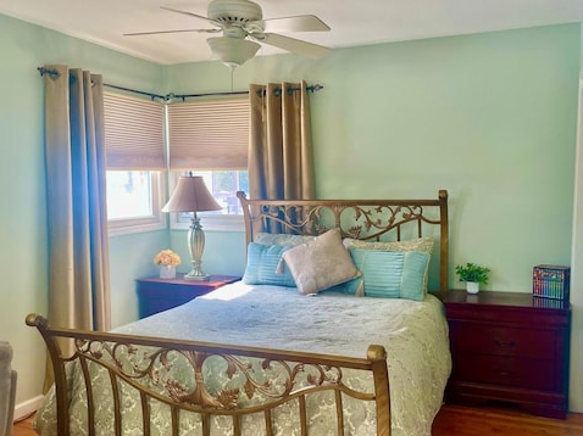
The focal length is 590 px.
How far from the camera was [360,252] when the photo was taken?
3.93 m

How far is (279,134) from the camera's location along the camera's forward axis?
4.51 metres

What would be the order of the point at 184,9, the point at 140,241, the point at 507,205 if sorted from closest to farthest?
the point at 184,9 → the point at 507,205 → the point at 140,241

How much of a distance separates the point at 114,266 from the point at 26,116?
1.34 meters

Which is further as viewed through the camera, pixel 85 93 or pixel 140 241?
pixel 140 241

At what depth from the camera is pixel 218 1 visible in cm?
277

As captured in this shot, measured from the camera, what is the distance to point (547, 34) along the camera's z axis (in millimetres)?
3897

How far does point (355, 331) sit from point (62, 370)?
1.38m

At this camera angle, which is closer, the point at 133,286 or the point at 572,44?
the point at 572,44

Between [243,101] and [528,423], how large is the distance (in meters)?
3.09

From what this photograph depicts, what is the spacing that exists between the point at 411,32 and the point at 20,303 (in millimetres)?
3094

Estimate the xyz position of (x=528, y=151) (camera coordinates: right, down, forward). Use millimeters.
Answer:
(1576, -439, 3966)

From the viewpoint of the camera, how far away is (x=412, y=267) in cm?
375

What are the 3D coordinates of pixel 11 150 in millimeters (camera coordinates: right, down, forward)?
(-1689, -407, 3519)

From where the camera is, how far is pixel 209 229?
4.96m

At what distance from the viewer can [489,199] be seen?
4068 mm

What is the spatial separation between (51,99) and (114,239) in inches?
47.0

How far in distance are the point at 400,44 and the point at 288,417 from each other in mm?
2921

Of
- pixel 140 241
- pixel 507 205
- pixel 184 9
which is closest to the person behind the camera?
pixel 184 9

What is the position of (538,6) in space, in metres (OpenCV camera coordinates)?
(1.43, -1.22, 3.48)

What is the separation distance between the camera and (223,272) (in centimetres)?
494

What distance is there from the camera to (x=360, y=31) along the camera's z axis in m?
3.95
